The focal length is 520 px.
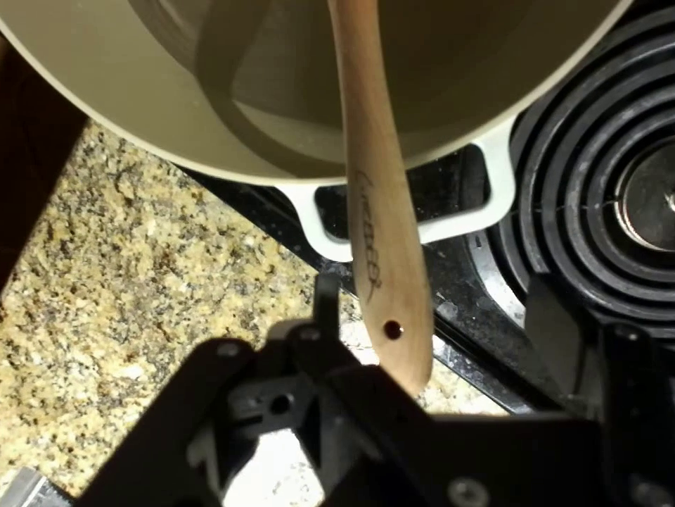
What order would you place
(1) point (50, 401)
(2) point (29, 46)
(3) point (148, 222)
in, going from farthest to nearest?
(1) point (50, 401) > (3) point (148, 222) > (2) point (29, 46)

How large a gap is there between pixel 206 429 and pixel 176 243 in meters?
0.326

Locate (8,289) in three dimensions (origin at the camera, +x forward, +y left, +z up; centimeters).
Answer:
(44.6, 28.3, -3.1)

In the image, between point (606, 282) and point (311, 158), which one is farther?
point (606, 282)

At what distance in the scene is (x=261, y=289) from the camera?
1.328 feet

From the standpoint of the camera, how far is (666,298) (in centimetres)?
28.9

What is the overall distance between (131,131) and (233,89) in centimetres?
7.6

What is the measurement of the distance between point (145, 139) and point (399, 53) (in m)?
0.131

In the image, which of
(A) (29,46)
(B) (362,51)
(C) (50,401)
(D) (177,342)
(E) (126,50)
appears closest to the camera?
(B) (362,51)

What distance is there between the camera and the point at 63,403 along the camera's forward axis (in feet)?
1.582

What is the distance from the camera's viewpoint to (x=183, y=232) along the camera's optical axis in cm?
39.7

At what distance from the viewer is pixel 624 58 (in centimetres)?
25.1

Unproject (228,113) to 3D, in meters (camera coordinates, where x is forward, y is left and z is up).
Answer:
(0.240, 0.051, 0.065)

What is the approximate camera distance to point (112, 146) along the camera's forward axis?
0.381 m

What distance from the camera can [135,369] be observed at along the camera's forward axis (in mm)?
454

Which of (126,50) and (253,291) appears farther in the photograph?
(253,291)

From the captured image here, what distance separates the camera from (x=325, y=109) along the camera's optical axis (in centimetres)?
25.2

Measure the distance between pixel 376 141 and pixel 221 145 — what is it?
0.078 metres

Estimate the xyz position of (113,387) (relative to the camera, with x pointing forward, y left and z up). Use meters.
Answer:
(0.466, 0.201, -0.120)

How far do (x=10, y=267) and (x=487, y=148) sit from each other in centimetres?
160.5

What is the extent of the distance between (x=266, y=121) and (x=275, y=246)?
0.158 metres

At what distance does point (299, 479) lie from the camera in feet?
1.547
